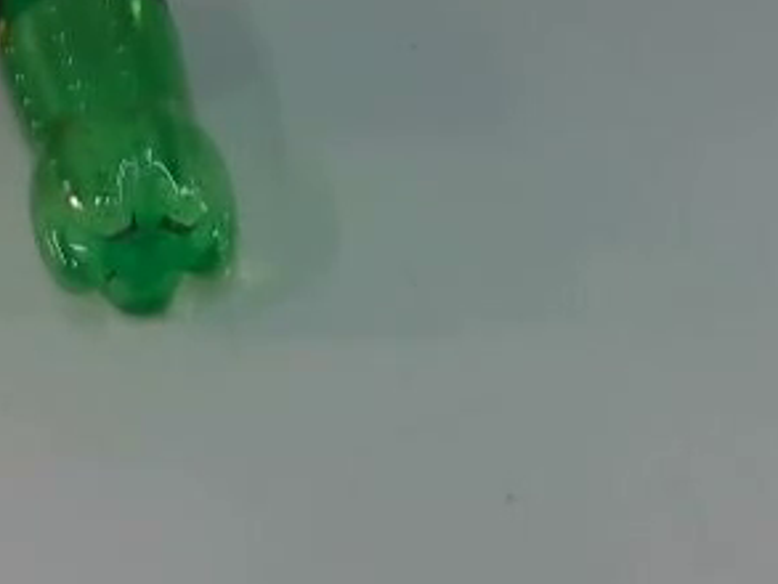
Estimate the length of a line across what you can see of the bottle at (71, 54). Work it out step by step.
Real size ≈ 5.6 cm
Edge pixels: (3, 72), (173, 29)
Size in the image = √((173 − 3)² + (72 − 29)²) = 175 px
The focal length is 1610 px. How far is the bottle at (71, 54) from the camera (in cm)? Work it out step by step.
Depth = focal length × real size / size in the image = 1610 × 5.6 / 175 = 51.5 cm
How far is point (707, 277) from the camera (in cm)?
51.2
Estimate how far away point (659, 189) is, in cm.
53.7
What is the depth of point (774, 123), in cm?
55.6
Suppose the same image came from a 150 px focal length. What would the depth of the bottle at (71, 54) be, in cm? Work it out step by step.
Depth = focal length × real size / size in the image = 150 × 5.6 / 175 = 4.8 cm
